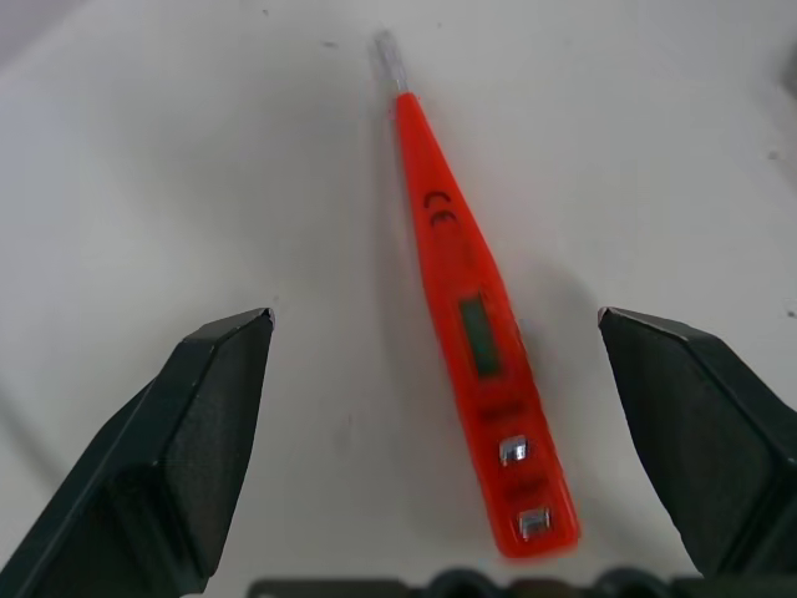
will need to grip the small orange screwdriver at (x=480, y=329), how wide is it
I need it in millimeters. about 16 mm
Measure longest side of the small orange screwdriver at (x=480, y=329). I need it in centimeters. about 12.0 cm
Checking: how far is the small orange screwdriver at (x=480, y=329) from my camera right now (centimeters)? about 10.1 cm
